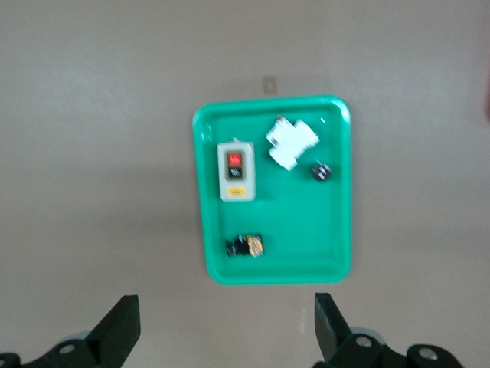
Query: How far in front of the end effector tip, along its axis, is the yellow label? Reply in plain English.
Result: 34.1 centimeters more.
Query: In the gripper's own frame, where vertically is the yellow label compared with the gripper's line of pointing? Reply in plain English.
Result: Around 2.6 centimeters up, I think.
